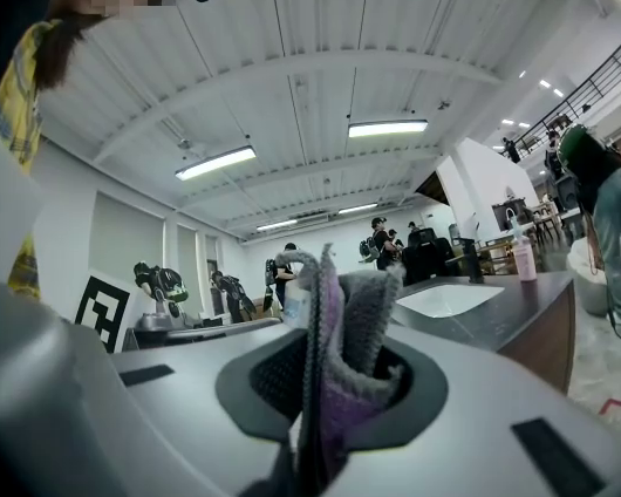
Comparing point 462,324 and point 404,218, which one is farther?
point 404,218

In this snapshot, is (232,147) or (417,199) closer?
(232,147)

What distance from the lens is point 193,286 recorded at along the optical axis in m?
3.909

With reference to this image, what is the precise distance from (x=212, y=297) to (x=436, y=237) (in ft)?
16.880

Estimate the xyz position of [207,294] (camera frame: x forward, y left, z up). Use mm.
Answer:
(4246, 2600, -1184)

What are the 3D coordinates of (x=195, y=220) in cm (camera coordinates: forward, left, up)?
(404.9, 286.1, 62.6)

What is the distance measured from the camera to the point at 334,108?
6.192 ft

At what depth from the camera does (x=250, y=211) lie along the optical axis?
4656 millimetres

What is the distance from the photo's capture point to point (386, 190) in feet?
15.124

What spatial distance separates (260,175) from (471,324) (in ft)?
11.510

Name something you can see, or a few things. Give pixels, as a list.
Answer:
- cabinet (544,336)
- folded cloth (339,358)

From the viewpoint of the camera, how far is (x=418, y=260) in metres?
1.680

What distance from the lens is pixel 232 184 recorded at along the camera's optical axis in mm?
3116

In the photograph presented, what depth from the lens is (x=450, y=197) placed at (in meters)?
3.157

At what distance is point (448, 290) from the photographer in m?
0.615

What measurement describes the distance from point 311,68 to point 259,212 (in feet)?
13.186

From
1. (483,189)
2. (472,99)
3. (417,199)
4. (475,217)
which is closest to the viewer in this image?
(472,99)

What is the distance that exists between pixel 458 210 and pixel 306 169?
11.241 ft
